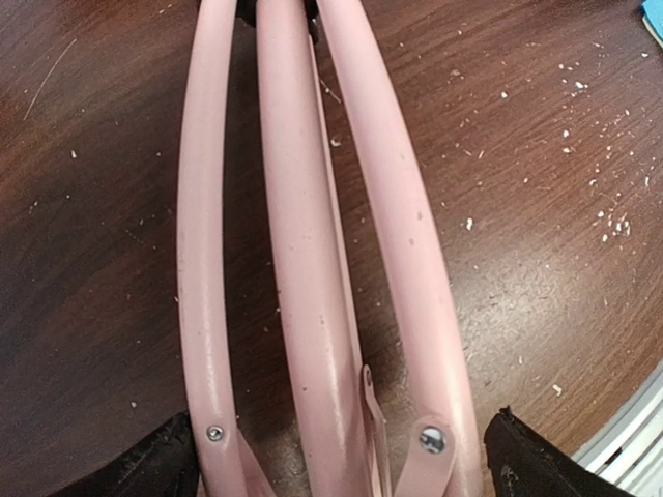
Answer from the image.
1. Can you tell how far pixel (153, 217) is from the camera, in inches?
Looks like 5.4 in.
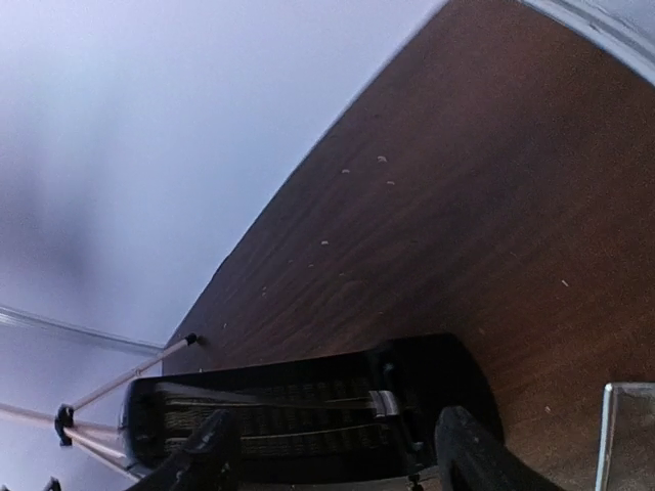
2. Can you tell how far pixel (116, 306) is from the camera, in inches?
Looks like 29.1 in.
